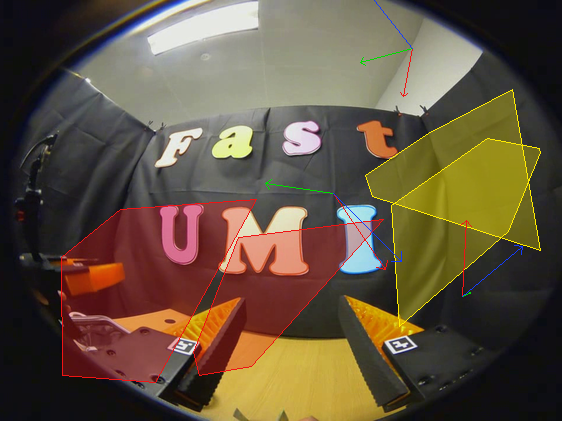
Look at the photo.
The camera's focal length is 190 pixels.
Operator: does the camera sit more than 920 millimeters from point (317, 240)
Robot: no
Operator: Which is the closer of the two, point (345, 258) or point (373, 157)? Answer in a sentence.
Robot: Point (345, 258) is closest.
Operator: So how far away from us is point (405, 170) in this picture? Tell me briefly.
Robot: Roughly 750 millimeters.
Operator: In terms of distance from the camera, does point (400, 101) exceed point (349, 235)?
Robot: yes
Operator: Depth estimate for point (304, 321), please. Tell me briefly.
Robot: 609 millimeters from the camera.
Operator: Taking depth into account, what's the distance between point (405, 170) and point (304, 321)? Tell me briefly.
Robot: About 896 millimeters, straight-line.
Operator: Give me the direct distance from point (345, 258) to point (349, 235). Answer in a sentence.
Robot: It comes to 104 millimeters.
